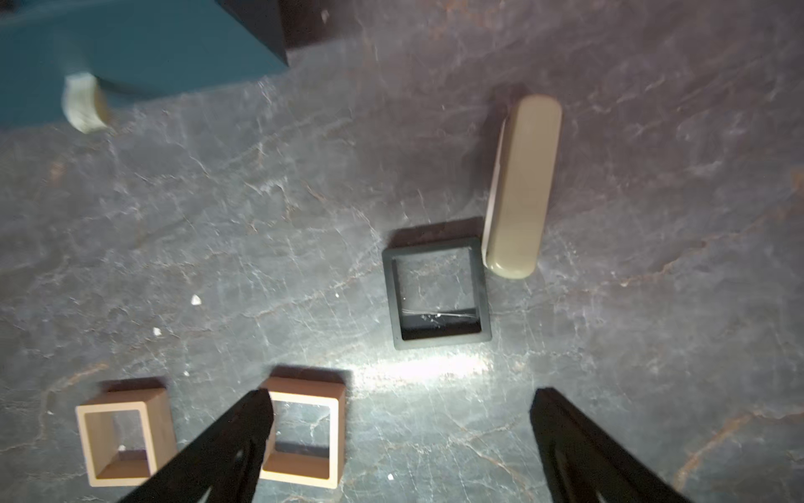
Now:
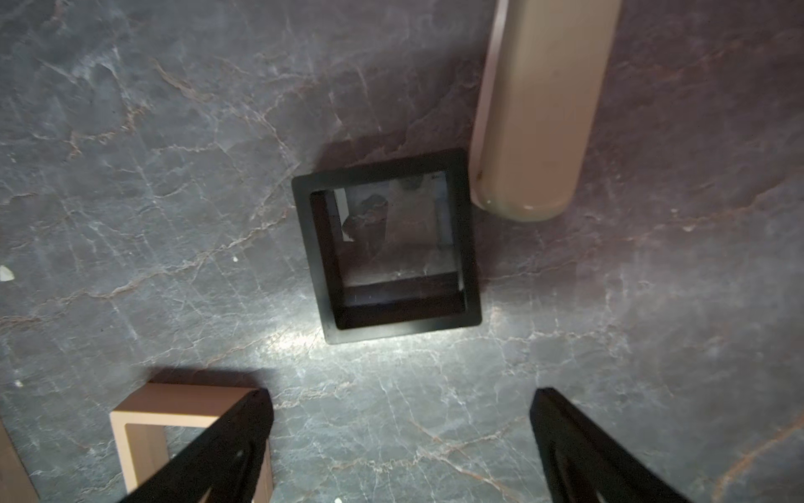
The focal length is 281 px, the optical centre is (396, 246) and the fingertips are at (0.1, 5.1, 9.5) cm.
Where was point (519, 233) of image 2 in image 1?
[515, 284]
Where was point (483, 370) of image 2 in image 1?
[494, 376]
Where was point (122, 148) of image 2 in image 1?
[280, 228]
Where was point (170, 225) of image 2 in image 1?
[300, 273]
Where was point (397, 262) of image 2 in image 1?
[437, 300]
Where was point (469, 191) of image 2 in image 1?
[482, 259]
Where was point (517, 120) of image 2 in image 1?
[505, 228]
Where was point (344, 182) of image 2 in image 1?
[410, 253]
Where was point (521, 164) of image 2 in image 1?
[508, 249]
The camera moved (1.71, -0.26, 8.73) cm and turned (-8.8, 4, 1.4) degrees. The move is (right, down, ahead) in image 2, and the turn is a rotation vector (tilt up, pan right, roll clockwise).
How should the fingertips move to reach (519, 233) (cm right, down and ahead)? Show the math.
Same point in image 1: (515, 284)
Lens distortion: small
With the camera's turn undone = (515, 284) rotated by (8.8, -4, -1.4) degrees = (492, 238)
Disparity in x = 492 - 519 = -27 px
Pixels from centre = 492 - 396 = 96 px
Depth = (focal length * move right - pixels from centre * move ahead) / disparity = (281 * 1.71 - 96 * 8.73) / (-27) = (480.51 - 838.08) / (-27) = -357.57 / (-27) = 13.2 cm
Right of the camera = (x - centre x) * depth / focal length = (519 - 396) * 13.2 / 281 = 5.8 cm
Down from the camera = (y - centre y) * depth / focal length = (233 - 246) * 13.2 / 281 = -0.6 cm
From the fingertips = (right, down, depth) - fingertips = (5.8, -0.6, 13.2) - (0.1, 5.1, 9.5) = (5.7, -5.7, 3.7) cm
Between the fingers? no
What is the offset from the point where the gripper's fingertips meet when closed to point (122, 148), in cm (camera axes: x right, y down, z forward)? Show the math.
Same point in image 1: (280, 228)
Lens distortion: small
With the camera's turn undone = (280, 228) rotated by (8.8, -4, -1.4) degrees = (252, 186)
Disparity in x = 252 - 122 = 130 px
Pixels from centre = 252 - 396 = -144 px
Depth = (focal length * move right - pixels from centre * move ahead) / disparity = (281 * 1.71 - (-144) * 8.73) / 130 = (480.51 - (-1257.12)) / 130 = 1737.63 / 130 = 13.4 cm
Right of the camera ~ -13.1 cm
Down from the camera ~ -4.4 cm
From the fingertips = (right, down, depth) - fingertips = (-13.1, -4.4, 13.4) - (0.1, 5.1, 9.5) = (-13.2, -9.5, 3.9) cm
Between the fingers? no
